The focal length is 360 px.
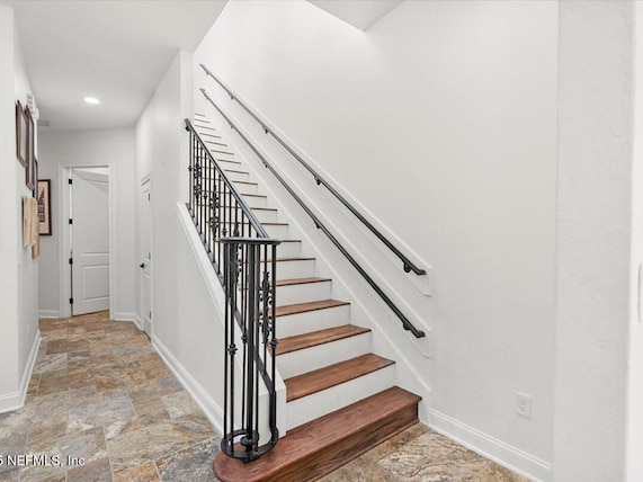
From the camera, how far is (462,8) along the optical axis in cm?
214

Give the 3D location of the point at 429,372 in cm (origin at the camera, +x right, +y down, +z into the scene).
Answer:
(71, 86, 239)

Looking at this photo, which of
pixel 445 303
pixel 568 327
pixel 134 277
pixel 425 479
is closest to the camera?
pixel 568 327

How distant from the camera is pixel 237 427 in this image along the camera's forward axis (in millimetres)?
2128

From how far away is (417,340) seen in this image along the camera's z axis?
2.46 meters

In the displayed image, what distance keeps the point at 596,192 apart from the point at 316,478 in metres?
1.85

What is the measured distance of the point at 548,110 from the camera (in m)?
1.77

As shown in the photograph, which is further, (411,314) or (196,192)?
(196,192)

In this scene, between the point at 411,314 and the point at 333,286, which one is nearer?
the point at 411,314

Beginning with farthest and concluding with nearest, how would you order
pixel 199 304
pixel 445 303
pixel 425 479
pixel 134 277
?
pixel 134 277
pixel 199 304
pixel 445 303
pixel 425 479

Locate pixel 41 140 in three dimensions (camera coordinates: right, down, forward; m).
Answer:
(-4.22, -1.52, 5.48)

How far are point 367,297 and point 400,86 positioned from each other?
5.14 ft

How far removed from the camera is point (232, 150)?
4.83 meters

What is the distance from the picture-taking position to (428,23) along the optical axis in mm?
2341

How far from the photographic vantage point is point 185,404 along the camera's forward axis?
107 inches

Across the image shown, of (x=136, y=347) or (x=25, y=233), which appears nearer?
(x=25, y=233)

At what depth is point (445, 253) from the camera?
2277 millimetres

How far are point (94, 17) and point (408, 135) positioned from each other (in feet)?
8.23

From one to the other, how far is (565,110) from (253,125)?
4122 millimetres

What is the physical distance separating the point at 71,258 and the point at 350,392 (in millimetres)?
5402

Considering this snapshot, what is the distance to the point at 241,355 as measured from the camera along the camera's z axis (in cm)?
213

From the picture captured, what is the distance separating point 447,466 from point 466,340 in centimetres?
68

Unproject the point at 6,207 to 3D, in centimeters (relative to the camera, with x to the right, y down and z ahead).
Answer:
(-227, -24, 262)
